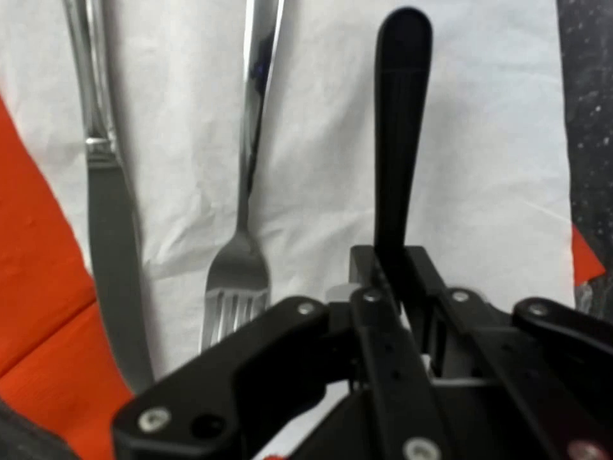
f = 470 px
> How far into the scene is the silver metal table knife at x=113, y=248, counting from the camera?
18.8 cm.
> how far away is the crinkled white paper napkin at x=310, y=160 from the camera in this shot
17.6 cm.
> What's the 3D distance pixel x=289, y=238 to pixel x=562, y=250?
10.8 cm.
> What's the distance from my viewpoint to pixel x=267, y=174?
17.8 cm.
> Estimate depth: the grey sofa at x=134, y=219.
I'd need a view that shows the grey sofa, and this one doesn't.
